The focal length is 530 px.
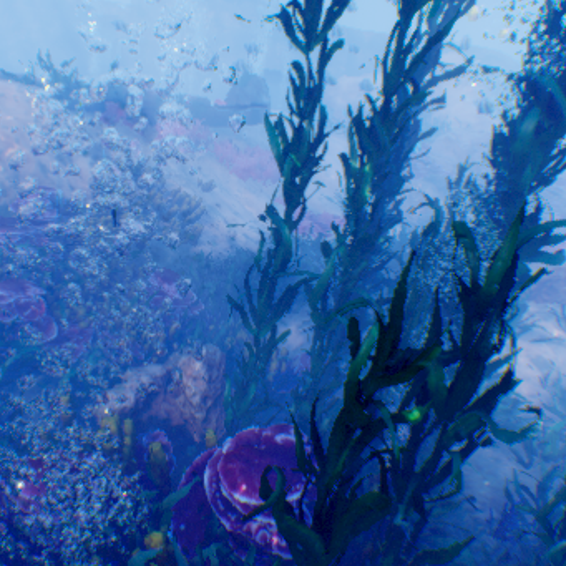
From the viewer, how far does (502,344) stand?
39.7 ft

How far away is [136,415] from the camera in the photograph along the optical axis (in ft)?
26.1

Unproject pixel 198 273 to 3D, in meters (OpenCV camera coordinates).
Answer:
(-2.15, -0.30, 12.94)

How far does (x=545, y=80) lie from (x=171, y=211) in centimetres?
956

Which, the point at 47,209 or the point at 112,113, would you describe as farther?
the point at 112,113

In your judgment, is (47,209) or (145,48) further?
(145,48)

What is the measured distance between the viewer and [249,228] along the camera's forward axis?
630 inches

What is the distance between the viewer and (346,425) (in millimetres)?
3353

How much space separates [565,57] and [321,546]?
16.7 ft

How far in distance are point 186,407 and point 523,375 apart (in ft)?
23.1

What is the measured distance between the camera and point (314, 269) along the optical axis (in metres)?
12.2

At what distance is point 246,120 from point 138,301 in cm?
1047

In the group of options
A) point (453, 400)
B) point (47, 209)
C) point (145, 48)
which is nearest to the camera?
point (453, 400)

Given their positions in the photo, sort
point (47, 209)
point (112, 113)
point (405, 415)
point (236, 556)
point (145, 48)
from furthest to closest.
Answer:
1. point (145, 48)
2. point (112, 113)
3. point (47, 209)
4. point (236, 556)
5. point (405, 415)

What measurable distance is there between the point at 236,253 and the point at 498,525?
912 cm

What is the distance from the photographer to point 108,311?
9433mm

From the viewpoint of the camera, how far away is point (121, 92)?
16302 mm

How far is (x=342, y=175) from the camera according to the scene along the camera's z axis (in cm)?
2210

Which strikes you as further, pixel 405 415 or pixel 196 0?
pixel 196 0

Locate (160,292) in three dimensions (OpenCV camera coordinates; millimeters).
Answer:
(-2556, 163, 10648)

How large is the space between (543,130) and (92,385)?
282 inches

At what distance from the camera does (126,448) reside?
6.64 meters

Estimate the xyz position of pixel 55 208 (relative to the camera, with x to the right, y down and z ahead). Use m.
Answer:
(-5.08, -1.68, 11.09)
